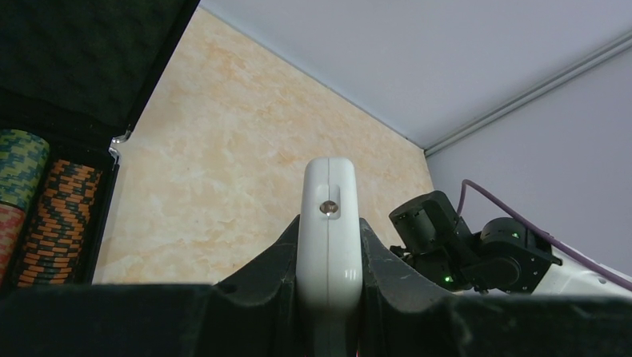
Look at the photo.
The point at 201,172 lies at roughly 468 millimeters from the camera.
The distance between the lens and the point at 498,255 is 357 millimeters.
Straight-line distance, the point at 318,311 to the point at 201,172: 414 millimeters.
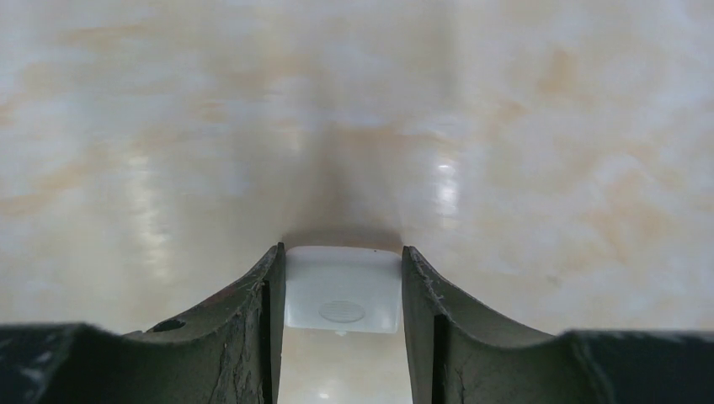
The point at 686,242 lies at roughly 167 millimeters from the camera.
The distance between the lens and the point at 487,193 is 154 millimeters.
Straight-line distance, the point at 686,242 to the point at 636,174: 44 millimeters.
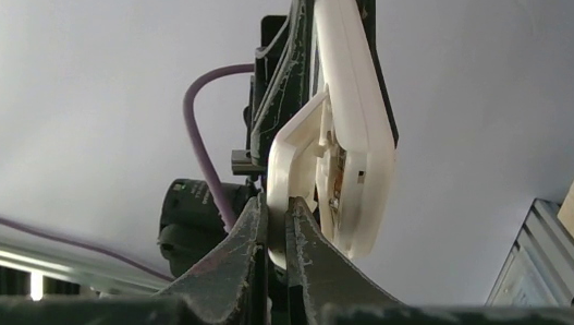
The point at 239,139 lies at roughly 659 millimeters from the camera.
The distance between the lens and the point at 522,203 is 650 millimeters.
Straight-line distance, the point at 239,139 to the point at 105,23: 231 millimeters.
